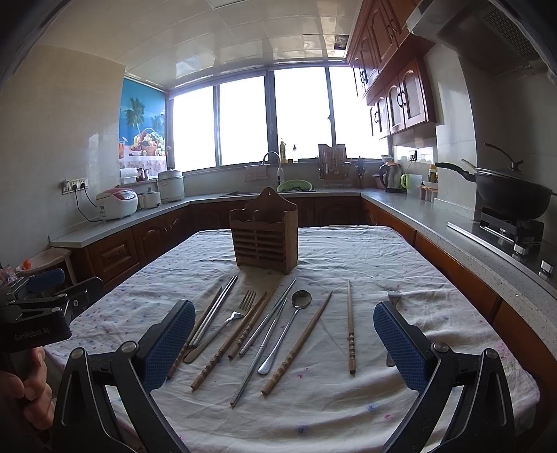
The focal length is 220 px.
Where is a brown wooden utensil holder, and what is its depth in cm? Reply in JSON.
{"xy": [264, 228], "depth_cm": 46.6}
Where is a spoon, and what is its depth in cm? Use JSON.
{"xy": [300, 298], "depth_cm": 35.9}
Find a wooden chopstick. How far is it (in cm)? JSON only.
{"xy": [271, 383], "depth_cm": 20.1}
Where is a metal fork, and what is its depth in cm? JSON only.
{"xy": [240, 312], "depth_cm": 34.4}
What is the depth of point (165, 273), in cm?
49.1
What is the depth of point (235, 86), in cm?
206.4
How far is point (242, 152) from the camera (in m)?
2.31
